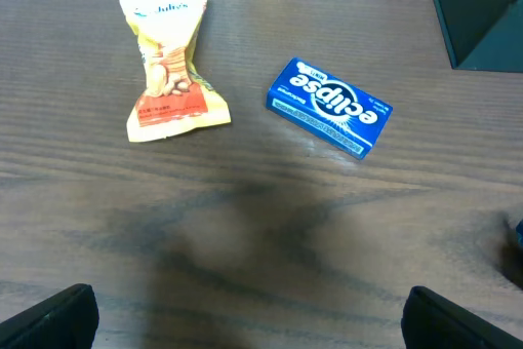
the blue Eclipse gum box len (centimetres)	7.5
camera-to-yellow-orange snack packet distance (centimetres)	21.0
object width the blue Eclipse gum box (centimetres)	3.8
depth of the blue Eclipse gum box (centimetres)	21.5
